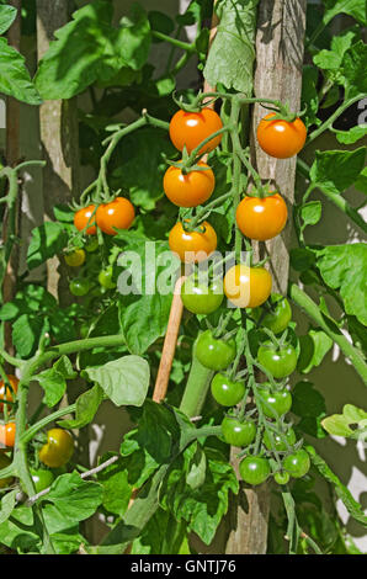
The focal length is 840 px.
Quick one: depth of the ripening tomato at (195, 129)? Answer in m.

0.467

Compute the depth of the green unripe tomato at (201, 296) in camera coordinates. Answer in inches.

18.5

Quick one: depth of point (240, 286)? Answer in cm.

45.9

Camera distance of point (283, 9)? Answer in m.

0.505

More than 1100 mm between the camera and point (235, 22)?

No.

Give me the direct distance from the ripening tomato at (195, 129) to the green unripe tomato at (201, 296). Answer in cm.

9.2

